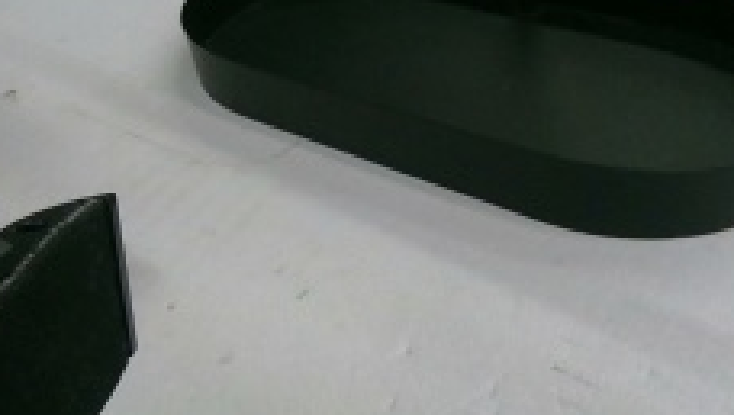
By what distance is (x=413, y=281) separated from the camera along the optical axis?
23.0cm

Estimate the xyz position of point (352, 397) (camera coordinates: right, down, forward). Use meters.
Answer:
(-0.004, 0.054, 0.200)

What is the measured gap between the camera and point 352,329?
0.714 ft

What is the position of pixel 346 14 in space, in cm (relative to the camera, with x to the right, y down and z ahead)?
(-1.1, -10.6, 38.3)

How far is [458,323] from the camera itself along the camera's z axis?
0.706 feet

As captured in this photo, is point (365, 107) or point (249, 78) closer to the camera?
point (365, 107)

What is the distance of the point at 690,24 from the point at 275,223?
0.699 feet

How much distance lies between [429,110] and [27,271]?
0.243 meters

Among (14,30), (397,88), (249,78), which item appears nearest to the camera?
(249,78)

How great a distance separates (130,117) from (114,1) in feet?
0.482

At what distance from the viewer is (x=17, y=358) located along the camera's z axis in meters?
0.073

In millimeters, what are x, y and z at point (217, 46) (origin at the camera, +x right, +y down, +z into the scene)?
(-79, -85, 369)

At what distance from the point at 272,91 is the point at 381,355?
5.17 inches

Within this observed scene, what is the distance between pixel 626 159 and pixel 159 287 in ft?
0.581

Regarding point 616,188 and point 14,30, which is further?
point 14,30

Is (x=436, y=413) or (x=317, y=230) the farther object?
(x=317, y=230)

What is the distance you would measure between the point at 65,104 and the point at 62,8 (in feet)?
0.415

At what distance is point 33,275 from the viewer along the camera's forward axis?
0.076 meters

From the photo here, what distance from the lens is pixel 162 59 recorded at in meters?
0.369

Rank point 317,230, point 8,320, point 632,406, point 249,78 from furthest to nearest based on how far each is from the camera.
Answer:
point 249,78 > point 317,230 > point 632,406 > point 8,320

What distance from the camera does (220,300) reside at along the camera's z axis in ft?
0.765

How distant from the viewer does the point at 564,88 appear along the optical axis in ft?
1.002

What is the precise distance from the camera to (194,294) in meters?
0.237
